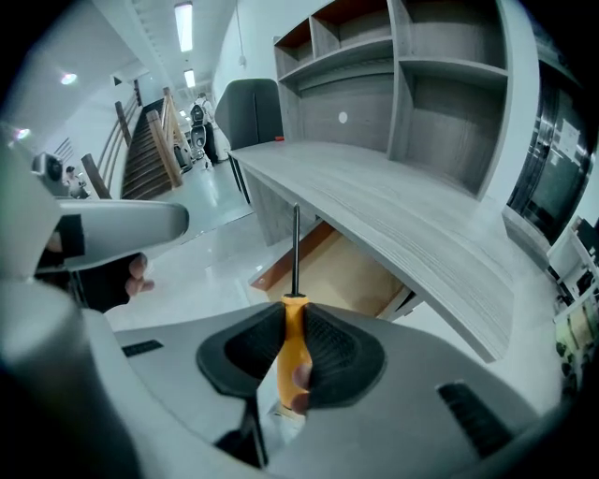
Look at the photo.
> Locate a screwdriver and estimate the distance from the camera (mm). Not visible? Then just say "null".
column 292, row 341, 99 mm
